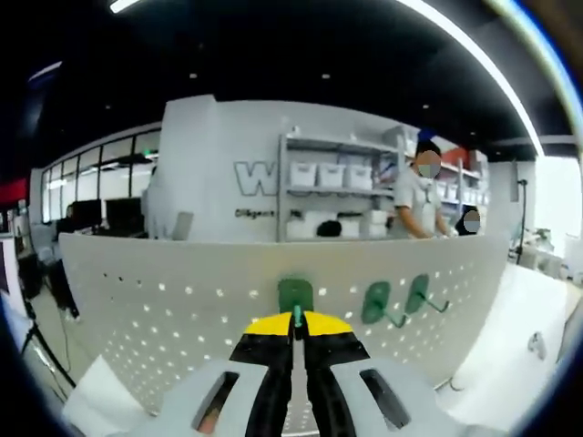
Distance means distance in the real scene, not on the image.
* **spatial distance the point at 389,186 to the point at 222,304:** 299.7 centimetres
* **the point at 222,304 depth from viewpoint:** 13.3 centimetres
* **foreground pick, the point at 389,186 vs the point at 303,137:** The point at 303,137
